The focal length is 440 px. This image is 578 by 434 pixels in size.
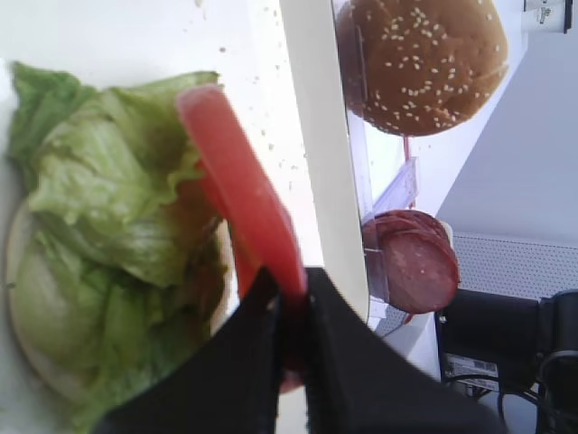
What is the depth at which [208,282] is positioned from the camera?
0.471 feet

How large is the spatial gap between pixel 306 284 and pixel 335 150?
0.147 m

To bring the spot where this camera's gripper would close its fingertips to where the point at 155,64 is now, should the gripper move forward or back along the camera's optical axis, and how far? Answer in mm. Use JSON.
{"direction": "forward", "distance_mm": 32}

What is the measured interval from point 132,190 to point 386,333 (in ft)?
1.208

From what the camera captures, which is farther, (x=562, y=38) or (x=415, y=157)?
(x=562, y=38)

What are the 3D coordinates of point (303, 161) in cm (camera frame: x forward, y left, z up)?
(24.6, -0.8, 1.9)

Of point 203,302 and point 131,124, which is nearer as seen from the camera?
point 131,124

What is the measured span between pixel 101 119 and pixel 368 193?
0.587 feet

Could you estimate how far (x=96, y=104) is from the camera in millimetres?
112

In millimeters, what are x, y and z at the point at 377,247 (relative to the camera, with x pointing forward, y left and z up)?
(278, -55, -32)

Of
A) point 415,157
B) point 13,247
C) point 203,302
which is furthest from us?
point 415,157

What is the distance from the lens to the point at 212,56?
0.178m

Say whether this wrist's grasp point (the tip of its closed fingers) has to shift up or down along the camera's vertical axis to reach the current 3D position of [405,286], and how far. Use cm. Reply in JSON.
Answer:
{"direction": "down", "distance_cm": 2.9}

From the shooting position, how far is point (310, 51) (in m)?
0.223

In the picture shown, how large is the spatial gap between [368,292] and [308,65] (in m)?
0.142

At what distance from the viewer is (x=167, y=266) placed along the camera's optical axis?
0.405 feet

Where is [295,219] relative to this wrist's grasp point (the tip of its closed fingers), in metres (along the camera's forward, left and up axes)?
(0.120, -0.002, 0.015)

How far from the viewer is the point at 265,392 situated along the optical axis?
6.5 centimetres

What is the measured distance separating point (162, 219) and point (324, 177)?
143mm

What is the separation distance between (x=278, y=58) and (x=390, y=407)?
188 mm

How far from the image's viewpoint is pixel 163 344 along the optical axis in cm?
13.2

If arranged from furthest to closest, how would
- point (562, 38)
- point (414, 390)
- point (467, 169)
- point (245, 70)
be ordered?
1. point (467, 169)
2. point (562, 38)
3. point (245, 70)
4. point (414, 390)

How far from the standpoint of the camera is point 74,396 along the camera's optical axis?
117 millimetres

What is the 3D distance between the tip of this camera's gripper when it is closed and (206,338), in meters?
0.041

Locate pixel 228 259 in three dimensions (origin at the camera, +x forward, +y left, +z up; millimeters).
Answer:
(157, 22, -22)

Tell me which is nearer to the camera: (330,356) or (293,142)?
(330,356)

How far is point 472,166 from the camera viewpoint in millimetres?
1682
